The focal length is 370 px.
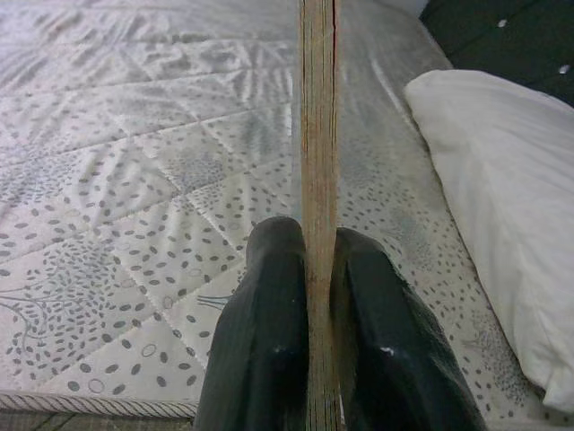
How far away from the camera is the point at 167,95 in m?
0.490

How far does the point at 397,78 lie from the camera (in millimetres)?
872

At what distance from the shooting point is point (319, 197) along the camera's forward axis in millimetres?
82

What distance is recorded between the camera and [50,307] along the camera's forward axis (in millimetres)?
272

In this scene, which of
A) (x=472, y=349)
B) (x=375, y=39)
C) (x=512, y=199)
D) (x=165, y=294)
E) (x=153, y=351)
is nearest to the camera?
(x=153, y=351)

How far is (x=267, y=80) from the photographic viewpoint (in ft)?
2.038

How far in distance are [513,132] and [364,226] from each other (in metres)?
0.284

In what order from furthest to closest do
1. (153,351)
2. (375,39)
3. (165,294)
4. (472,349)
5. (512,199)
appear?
(375,39), (512,199), (472,349), (165,294), (153,351)

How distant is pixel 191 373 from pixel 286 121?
1.283 feet

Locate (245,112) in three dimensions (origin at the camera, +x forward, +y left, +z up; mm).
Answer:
(533, 66, 149)

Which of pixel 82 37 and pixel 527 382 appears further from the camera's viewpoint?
pixel 82 37

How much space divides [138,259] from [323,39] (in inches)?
11.39

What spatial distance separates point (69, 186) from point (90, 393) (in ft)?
0.625

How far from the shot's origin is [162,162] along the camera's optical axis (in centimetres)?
40.7

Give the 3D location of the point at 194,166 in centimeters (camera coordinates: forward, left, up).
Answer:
(42.1, 11.1, 5.6)

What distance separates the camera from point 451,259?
1.661 feet

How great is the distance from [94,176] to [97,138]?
2.27 inches

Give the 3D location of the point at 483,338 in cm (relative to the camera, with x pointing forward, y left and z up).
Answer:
(42.6, -22.5, -14.4)

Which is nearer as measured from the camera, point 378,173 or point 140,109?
point 140,109

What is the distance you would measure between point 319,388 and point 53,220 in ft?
1.037

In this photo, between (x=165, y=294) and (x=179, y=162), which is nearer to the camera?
(x=165, y=294)

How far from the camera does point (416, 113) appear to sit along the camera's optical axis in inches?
28.39

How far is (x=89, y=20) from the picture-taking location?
0.535 meters
